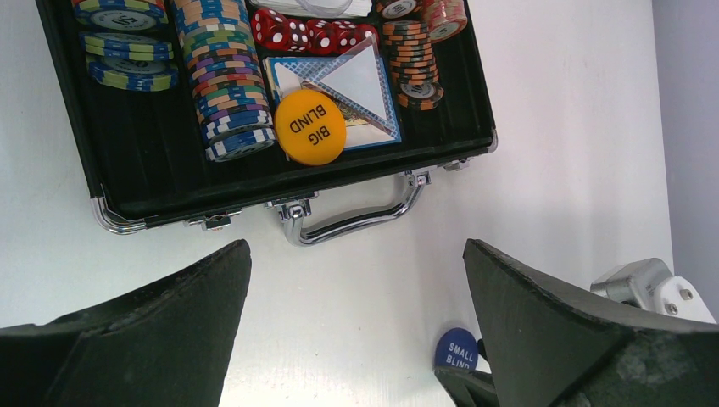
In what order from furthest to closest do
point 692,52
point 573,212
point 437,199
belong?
point 692,52 > point 573,212 > point 437,199

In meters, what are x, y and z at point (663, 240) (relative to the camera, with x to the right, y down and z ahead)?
(0.499, 0.058, 0.596)

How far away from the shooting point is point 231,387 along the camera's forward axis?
0.221 metres

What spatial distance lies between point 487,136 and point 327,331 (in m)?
0.213

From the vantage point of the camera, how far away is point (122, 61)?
0.178 m

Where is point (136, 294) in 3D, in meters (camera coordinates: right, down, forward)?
(-0.057, 0.022, 0.091)

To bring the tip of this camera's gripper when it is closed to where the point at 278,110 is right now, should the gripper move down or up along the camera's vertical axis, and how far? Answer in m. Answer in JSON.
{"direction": "up", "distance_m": 0.074}

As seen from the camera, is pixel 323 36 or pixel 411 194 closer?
pixel 323 36

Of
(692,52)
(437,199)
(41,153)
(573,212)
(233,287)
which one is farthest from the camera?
(692,52)

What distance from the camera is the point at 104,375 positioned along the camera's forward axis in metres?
0.065

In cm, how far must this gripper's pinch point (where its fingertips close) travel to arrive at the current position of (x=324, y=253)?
11.8

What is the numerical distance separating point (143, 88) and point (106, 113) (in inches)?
0.94

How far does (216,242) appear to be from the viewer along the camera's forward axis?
0.224 metres

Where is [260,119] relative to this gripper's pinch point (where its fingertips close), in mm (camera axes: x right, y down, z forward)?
(-54, -65, 52)

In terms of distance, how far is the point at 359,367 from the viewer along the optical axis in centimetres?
27.0

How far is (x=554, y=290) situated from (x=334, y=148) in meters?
0.168

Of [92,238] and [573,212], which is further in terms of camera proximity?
[573,212]

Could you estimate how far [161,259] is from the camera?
0.207 metres

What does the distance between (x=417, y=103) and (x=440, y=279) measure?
0.152 m

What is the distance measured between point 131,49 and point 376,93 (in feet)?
0.483

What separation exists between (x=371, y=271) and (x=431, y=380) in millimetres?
112

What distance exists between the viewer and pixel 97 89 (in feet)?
0.582

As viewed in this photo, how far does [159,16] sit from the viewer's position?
0.594 feet

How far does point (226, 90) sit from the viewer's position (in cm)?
19.3

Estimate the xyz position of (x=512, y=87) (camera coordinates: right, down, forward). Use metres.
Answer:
(0.168, -0.131, 0.403)

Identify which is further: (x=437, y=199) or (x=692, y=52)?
(x=692, y=52)

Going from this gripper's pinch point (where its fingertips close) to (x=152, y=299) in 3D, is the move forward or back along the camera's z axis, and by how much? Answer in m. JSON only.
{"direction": "back", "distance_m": 0.063}
